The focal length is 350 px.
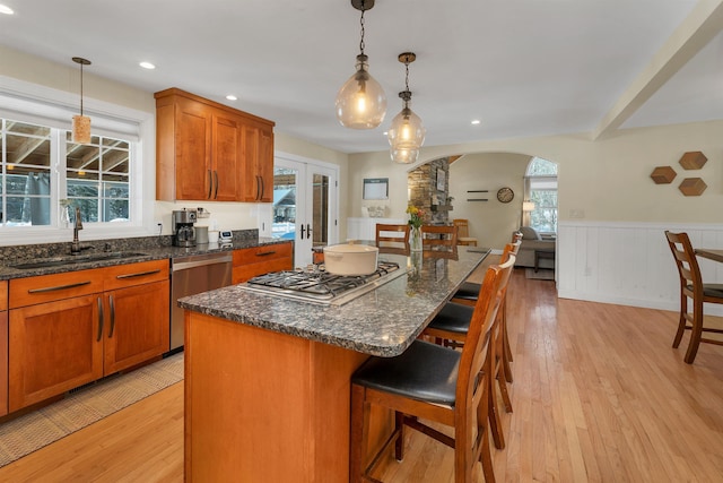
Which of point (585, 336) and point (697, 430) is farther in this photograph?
point (585, 336)

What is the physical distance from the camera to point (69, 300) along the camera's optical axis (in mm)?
2170

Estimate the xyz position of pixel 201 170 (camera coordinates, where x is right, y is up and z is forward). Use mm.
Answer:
(-1520, 677, 3371)

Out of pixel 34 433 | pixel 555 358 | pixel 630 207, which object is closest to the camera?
pixel 34 433

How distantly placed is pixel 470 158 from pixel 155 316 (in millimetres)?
9180

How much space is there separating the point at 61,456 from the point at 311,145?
472 cm

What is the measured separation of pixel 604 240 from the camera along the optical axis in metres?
4.70

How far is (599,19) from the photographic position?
81.6 inches

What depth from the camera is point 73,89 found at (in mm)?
2748

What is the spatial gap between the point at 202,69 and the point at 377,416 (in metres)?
2.79

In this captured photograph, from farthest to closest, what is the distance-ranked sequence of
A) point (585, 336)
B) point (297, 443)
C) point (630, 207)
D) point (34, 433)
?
point (630, 207)
point (585, 336)
point (34, 433)
point (297, 443)

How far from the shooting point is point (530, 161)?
9359 mm

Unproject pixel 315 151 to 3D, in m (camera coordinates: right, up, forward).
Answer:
(-0.74, 1.46, 5.74)

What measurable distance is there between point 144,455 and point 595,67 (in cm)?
387

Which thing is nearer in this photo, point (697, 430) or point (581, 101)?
point (697, 430)

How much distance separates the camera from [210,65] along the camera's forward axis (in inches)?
107

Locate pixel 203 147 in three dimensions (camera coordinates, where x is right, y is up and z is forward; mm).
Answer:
(-1504, 895, 3383)

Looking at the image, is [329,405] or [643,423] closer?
[329,405]

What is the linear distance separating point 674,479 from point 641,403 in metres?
0.72

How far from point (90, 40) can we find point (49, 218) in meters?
1.35

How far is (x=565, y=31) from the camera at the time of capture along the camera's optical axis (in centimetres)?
221

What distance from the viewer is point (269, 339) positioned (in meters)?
1.12

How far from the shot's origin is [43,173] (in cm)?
269
